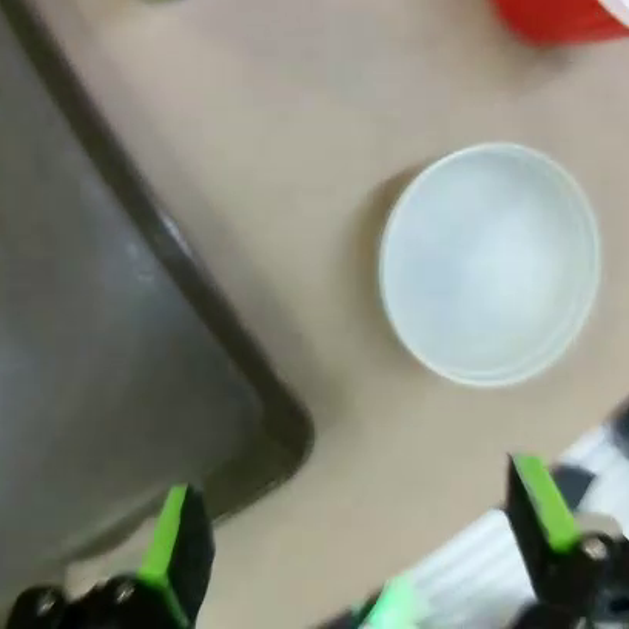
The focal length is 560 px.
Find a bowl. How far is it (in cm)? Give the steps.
Location: (489, 258)
Endpoints: (490, 144), (490, 386)
Size in pixels = 386 - 144 = 242 px
Physical size ≈ 12.8 cm
Depth = focal length · physical size / size in pixels = 560 · 12.8 / 242 = 29.6 cm
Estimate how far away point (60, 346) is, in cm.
26.1
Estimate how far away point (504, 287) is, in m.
0.30
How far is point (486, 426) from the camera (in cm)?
30.9
